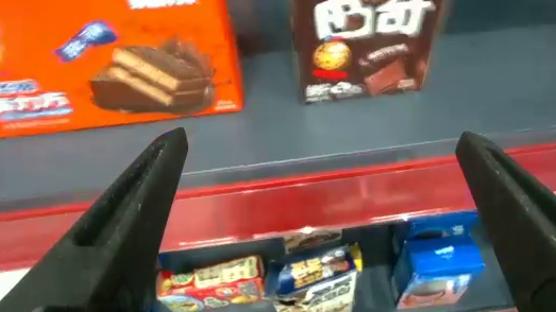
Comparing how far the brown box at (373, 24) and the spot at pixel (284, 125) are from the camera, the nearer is the brown box at (373, 24).
